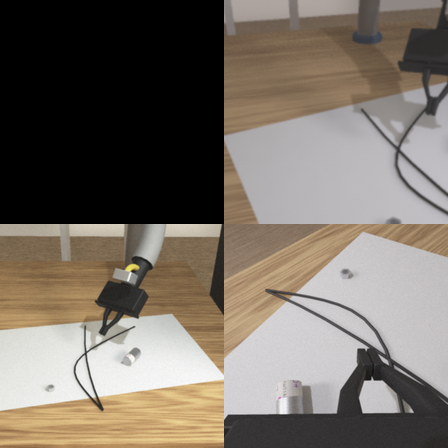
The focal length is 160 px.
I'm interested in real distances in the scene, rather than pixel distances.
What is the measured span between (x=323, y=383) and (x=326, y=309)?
10.7cm

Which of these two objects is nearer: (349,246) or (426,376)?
(426,376)

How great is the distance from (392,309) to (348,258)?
0.134 m

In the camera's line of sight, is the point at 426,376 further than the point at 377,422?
Yes

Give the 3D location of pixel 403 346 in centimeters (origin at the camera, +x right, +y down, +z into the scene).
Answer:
(8.3, 1.3, 20.5)

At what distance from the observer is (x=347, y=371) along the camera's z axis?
192 mm

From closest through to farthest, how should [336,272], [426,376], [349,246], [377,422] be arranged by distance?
[377,422]
[426,376]
[336,272]
[349,246]

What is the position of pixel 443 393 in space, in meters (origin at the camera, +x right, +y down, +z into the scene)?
(0.113, 0.060, 0.176)

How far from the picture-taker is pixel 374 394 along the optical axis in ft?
0.586

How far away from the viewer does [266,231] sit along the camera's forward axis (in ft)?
6.206

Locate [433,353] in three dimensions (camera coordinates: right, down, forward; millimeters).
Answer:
(116, 21, 199)

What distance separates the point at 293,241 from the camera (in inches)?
69.25

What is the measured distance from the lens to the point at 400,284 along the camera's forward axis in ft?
0.854

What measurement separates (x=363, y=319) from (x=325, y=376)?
92 mm

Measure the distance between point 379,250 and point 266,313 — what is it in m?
0.235

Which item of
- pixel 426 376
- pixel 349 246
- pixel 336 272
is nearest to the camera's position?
pixel 426 376

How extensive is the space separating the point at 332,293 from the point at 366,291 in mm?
54

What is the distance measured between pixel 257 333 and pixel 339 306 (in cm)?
12.1

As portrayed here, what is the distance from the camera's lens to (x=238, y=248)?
1.745m

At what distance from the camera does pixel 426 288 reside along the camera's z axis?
0.832 ft

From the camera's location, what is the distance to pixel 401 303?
0.788 ft

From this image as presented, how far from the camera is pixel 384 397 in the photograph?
0.579 feet
